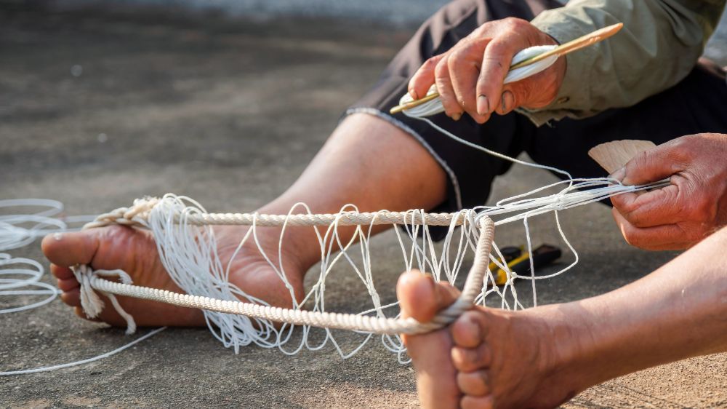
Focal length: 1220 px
Query: What's the depth to the wooden netting needle? Reply in plain English.
Result: The z-distance from the camera to the wooden netting needle is 1147 mm.
Query: Could you estimate how far the point at (591, 337) is from the camera? Reply in plain English.
Result: From the lens, the point at (591, 337) is about 956 mm away.
Query: Kindly provide the distance between the thick braided rope at pixel (295, 315) and the wooden netting needle at pixel (537, 57). Reply in plain English.
Result: The estimated distance from the wooden netting needle at pixel (537, 57) to the thick braided rope at pixel (295, 315) is 337 mm.
Query: please estimate depth for the thick braided rope at pixel (295, 315)
Reply in plain English.
Result: The depth of the thick braided rope at pixel (295, 315) is 1046 mm.
Query: Nearer to camera: the point at (624, 89), or the point at (630, 168)? Reply in plain English.
Result: Between the point at (630, 168) and the point at (624, 89), the nearer to the camera turns out to be the point at (630, 168).
Query: Could you estimate how far the point at (201, 350) is from the camera? Reply in plain English.
Result: The estimated depth of the point at (201, 350) from the camera is 1234 mm.
Query: Length of the straight line joining the point at (630, 168) and the point at (624, 89)? Reply in plain English.
Result: The direct distance between the point at (630, 168) and the point at (624, 89) works out to 230 mm.
Query: Please estimate how far the point at (201, 350) lies from the point at (591, 337). Reply in plain English.
Result: The point at (201, 350) and the point at (591, 337) sit about 443 mm from each other.
